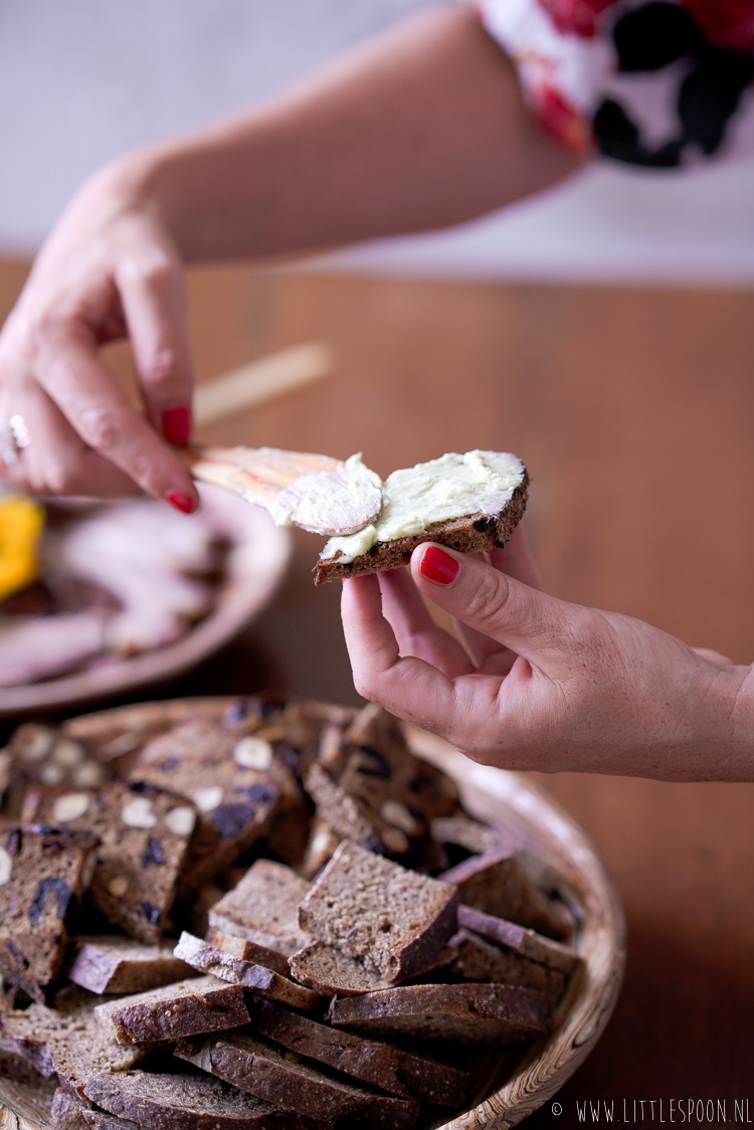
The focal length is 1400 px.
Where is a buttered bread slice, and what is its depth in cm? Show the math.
Location: (434, 513)
Edge pixels: (315, 570), (525, 473)
Apparent span = √((525 - 315)² + (570 - 473)²) = 231 px
Actual span ≈ 7.3 cm
Distance = focal length × actual span / apparent span = 1400 × 7.3 / 231 = 44.2 cm
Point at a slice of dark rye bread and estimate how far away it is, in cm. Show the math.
Location: (362, 1057)
Edge pixels: (248, 1013), (468, 1095)
Apparent span = √((468 - 248)² + (1095 - 1013)²) = 235 px
Actual span ≈ 7.4 cm
Distance = focal length × actual span / apparent span = 1400 × 7.4 / 235 = 44.1 cm
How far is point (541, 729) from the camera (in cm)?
42.4
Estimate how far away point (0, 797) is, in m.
0.542
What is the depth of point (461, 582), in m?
0.410
